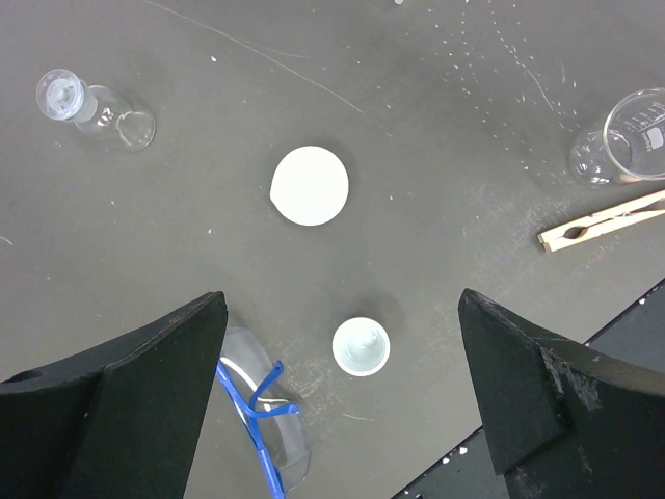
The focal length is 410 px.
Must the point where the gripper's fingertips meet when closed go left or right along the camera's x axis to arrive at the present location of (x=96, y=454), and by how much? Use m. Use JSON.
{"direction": "left", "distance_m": 0.045}

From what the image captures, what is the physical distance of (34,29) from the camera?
411 millimetres

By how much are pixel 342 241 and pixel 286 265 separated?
5.5 centimetres

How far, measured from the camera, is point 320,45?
0.36m

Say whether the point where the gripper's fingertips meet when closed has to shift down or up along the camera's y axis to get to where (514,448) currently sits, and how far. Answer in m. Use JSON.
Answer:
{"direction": "down", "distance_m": 0.031}

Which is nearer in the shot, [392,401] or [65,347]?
[392,401]

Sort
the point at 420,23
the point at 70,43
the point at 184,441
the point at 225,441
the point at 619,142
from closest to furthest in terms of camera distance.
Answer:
the point at 184,441 < the point at 619,142 < the point at 420,23 < the point at 225,441 < the point at 70,43

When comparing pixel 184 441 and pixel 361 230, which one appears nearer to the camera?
pixel 184 441

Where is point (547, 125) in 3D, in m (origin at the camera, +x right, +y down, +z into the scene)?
(0.170, -0.101, 0.326)

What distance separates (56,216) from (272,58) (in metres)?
0.27

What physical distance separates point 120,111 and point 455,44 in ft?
0.96

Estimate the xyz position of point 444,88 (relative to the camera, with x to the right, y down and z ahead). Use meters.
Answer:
(0.090, -0.136, 0.341)

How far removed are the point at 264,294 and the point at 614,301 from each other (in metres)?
0.29

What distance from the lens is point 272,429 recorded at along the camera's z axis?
36.3 cm

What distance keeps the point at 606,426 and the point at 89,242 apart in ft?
1.46

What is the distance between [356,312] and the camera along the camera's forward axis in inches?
13.96

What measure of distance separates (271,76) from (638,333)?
0.37 meters

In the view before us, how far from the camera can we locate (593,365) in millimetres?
80

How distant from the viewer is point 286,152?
1.197 feet

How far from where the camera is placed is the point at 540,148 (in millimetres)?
328

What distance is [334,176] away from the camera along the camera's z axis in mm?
337

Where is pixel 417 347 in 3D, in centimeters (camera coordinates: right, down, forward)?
(6.8, 8.3, 34.6)

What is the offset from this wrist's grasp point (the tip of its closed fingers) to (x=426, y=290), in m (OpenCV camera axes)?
(0.074, 0.015, 0.195)

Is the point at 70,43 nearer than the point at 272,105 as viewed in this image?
No

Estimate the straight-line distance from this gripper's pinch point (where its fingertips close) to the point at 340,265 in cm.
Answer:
20.8

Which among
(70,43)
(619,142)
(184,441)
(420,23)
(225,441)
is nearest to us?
(184,441)

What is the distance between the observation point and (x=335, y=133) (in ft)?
1.17
